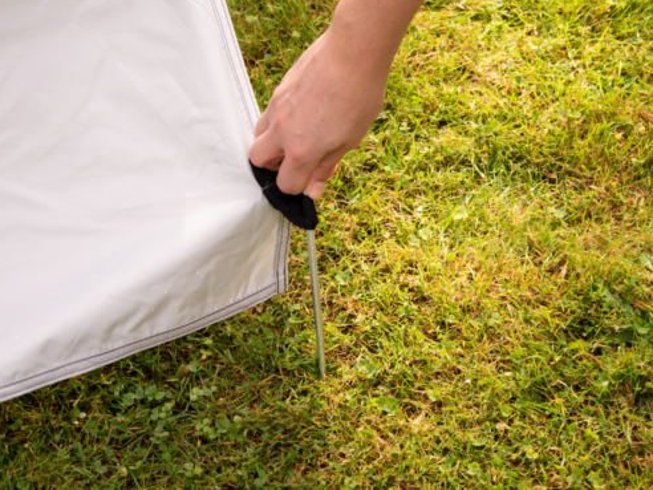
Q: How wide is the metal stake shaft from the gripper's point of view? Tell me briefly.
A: Around 0.5 centimetres across.
